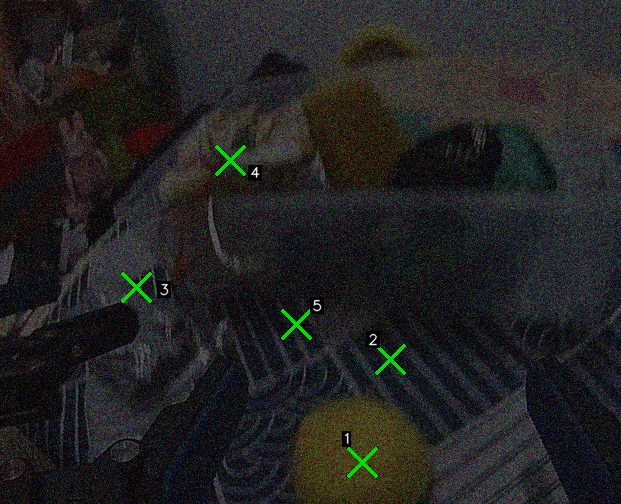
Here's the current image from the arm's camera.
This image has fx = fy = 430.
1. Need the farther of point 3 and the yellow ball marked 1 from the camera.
point 3
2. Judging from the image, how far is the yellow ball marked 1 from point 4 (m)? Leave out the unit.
0.147
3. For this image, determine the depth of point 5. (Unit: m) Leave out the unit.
0.225
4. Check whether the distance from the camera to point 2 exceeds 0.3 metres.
No.
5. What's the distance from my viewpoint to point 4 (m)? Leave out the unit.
0.204
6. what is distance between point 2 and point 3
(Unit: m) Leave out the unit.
0.197
